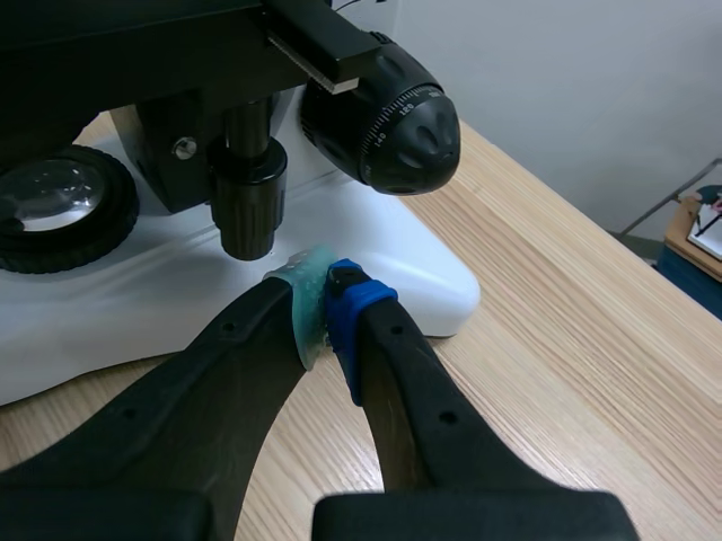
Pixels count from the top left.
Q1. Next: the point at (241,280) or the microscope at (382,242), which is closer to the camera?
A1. point at (241,280)

